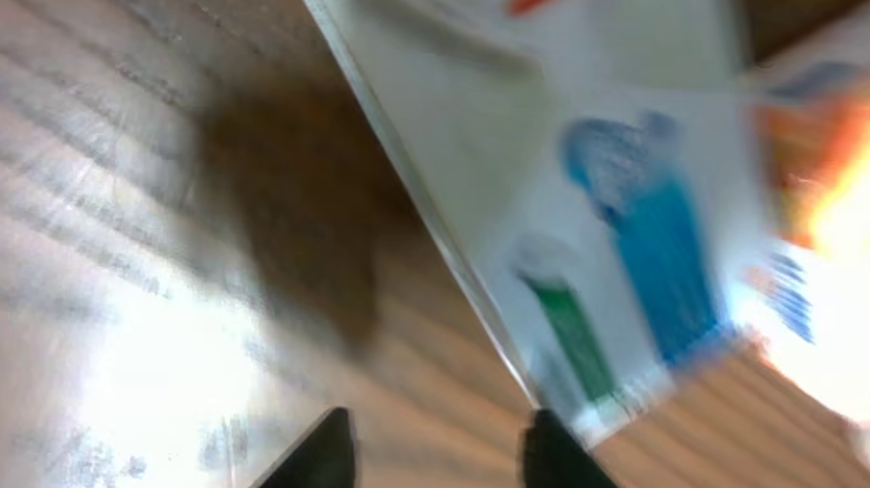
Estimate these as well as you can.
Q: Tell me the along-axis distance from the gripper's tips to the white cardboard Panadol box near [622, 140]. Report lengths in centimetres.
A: Estimated 0.6 centimetres.
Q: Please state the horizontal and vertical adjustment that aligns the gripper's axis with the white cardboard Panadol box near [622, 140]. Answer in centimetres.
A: Move 2.7 centimetres to the right and 5.2 centimetres up.
